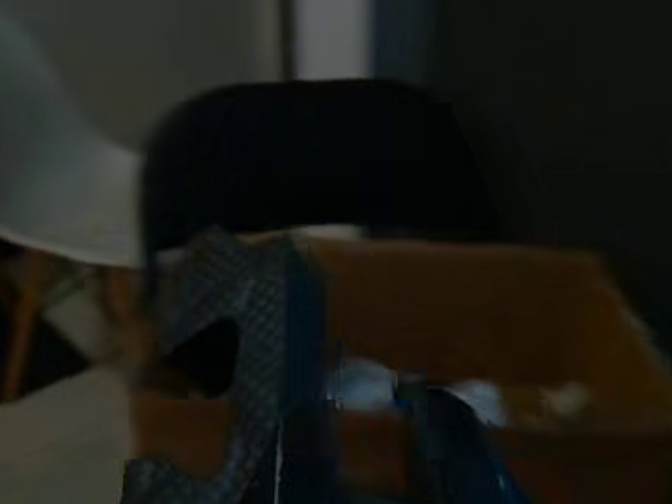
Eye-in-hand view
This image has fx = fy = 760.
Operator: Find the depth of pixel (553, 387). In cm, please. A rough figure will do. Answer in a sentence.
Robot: Along the camera's viewing axis, pixel (553, 387) is 77 cm out.
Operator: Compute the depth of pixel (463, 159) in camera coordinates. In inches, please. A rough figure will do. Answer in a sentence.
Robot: In this image, the depth of pixel (463, 159) is roughly 34 in.
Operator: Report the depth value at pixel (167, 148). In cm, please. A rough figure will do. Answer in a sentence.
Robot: From the lens, pixel (167, 148) is about 80 cm away.
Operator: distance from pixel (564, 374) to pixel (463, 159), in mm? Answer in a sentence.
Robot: The vector from pixel (564, 374) to pixel (463, 159) has a length of 259 mm.
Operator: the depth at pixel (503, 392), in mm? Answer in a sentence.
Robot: The distance from the camera to pixel (503, 392) is 758 mm.
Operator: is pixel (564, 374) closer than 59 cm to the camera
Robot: No
